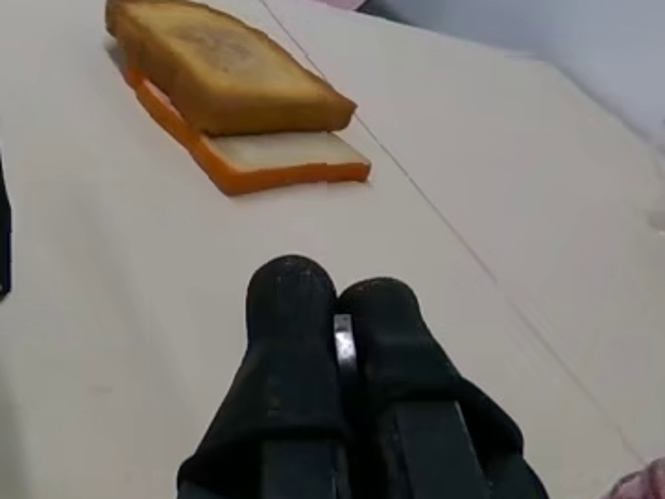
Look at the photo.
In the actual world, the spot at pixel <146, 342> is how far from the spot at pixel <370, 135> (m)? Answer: 0.272 m
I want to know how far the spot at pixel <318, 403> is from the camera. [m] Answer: 0.069 m
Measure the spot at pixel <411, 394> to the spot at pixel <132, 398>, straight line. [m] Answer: 0.170 m
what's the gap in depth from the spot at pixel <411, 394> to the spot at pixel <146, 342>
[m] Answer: 0.172 m
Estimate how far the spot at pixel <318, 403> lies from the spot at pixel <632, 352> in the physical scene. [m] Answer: 0.359 m
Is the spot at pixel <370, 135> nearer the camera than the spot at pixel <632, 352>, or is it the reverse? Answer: the spot at pixel <632, 352>
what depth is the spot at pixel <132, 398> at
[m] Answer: 0.224 m
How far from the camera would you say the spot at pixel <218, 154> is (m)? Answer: 0.348 m
